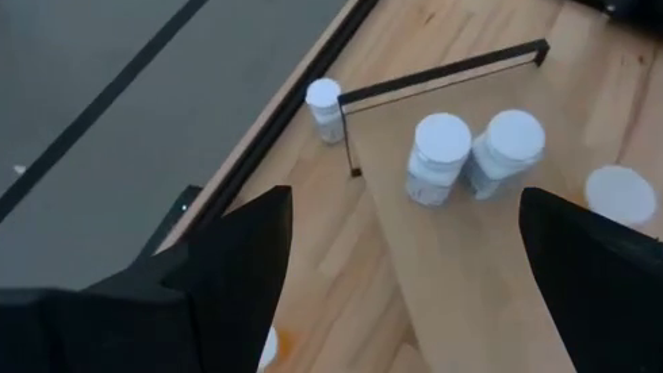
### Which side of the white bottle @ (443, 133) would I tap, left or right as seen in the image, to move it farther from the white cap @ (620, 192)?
right

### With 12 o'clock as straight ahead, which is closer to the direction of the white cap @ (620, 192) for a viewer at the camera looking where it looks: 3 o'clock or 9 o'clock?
3 o'clock

